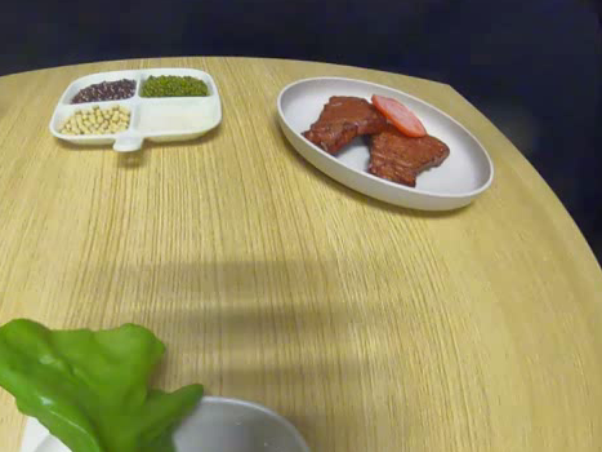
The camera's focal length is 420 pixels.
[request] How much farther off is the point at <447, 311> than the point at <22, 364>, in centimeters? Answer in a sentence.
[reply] Measured from the camera, the point at <447, 311> sits behind the point at <22, 364> by 14.5 centimeters.
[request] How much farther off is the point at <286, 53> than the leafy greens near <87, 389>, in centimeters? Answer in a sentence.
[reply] Measured from the camera, the point at <286, 53> sits behind the leafy greens near <87, 389> by 46.1 centimeters.
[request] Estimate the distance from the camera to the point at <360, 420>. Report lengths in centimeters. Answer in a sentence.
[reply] From where the picture was taken, the point at <360, 420> is about 19.8 centimeters away.
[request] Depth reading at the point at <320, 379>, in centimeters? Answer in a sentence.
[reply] By my estimate, the point at <320, 379> is 21.2 centimeters from the camera.
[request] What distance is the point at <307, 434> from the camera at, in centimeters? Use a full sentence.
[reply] The camera's distance to the point at <307, 434> comes out to 18.6 centimeters.
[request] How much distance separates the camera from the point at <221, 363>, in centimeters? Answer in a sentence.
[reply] The camera sees the point at <221, 363> at a depth of 20.6 centimeters.
